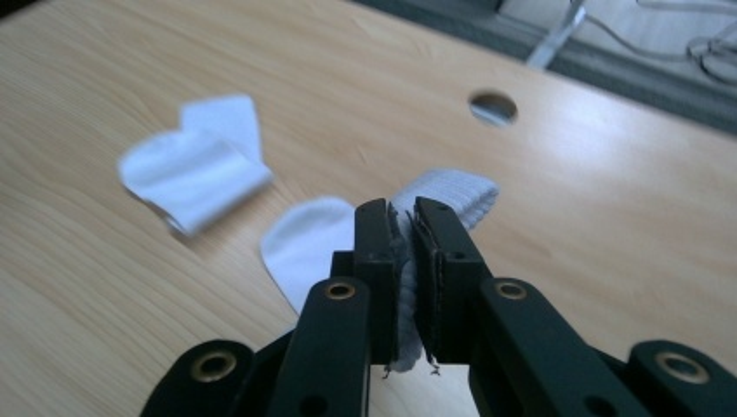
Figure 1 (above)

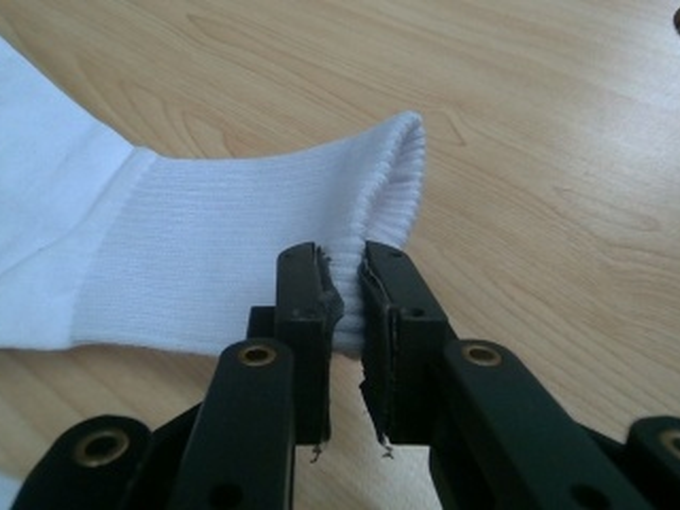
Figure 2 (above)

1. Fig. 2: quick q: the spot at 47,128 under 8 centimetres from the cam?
No
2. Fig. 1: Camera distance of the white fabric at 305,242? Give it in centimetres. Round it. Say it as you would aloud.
Twenty-nine centimetres
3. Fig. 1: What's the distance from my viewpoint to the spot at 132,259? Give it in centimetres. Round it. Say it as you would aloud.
Twenty-nine centimetres
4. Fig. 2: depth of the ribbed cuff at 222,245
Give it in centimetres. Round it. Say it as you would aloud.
Thirteen centimetres
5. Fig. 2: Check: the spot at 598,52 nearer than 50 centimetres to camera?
Yes
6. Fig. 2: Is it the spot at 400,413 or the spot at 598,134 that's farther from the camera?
The spot at 598,134
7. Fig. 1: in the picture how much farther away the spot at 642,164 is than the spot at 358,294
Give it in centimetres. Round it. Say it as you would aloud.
Twenty-eight centimetres
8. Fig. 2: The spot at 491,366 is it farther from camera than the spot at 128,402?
No
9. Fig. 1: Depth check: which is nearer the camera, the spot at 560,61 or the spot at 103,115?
The spot at 103,115
